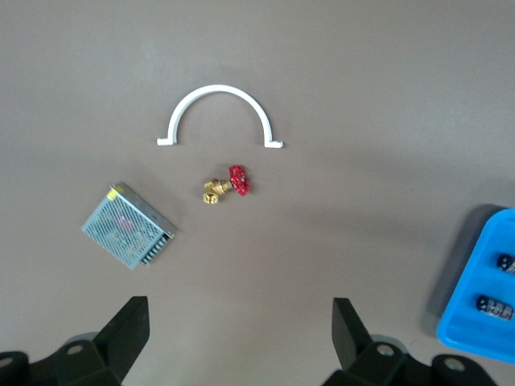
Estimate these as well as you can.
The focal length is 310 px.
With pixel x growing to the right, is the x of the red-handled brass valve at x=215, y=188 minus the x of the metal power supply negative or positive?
positive
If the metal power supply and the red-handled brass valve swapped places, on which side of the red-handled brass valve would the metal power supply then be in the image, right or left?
right
